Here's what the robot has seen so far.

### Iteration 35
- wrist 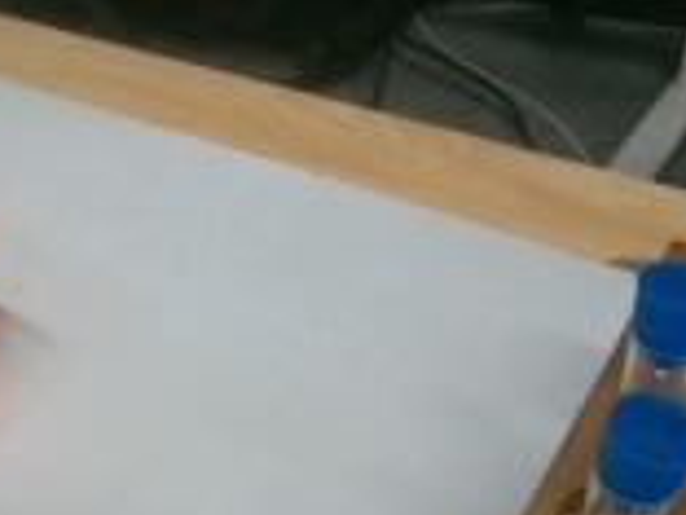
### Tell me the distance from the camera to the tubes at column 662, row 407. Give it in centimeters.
18.1

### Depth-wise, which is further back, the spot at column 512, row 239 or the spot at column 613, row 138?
spot at column 613, row 138


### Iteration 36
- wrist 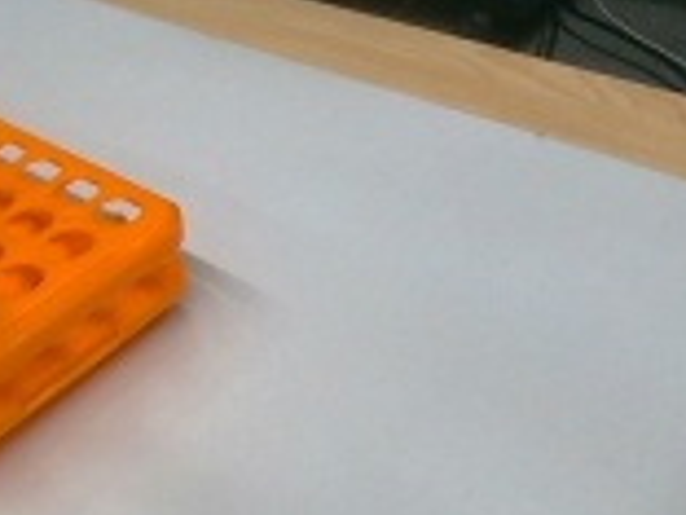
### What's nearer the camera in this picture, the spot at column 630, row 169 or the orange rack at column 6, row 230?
orange rack at column 6, row 230

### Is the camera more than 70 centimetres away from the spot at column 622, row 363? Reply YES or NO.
NO

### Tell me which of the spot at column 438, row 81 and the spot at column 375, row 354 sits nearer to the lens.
spot at column 375, row 354

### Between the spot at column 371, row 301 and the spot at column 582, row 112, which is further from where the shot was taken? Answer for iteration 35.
spot at column 582, row 112

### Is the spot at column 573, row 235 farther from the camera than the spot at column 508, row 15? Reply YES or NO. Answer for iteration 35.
NO

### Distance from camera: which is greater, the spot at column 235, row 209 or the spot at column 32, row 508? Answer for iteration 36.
spot at column 235, row 209

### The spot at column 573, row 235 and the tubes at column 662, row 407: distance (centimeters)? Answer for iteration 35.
28.7

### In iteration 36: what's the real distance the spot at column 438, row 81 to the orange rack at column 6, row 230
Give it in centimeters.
27.5

